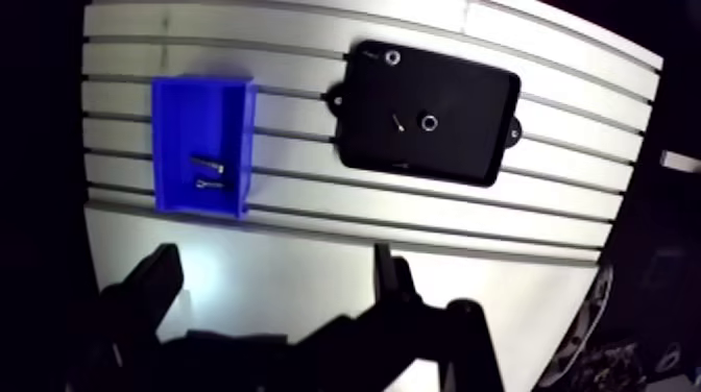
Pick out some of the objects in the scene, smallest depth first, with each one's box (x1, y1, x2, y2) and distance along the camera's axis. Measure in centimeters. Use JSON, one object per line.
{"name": "metal bolt", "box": [385, 50, 401, 67], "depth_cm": 42.4}
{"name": "blue plastic bin", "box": [152, 77, 257, 219], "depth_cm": 44.6}
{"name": "black plastic tray", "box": [325, 41, 521, 186], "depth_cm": 45.0}
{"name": "metal bolt", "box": [420, 115, 438, 132], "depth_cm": 45.6}

